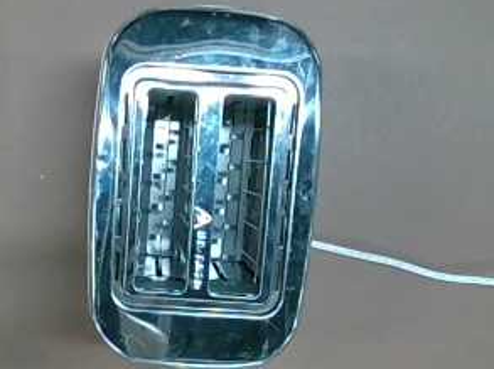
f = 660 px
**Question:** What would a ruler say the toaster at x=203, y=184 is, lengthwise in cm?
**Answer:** 24.5 centimetres.

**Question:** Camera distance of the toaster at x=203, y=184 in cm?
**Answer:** 44.7 centimetres.

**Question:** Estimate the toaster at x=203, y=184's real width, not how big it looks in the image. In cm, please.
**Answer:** 15.4 centimetres.

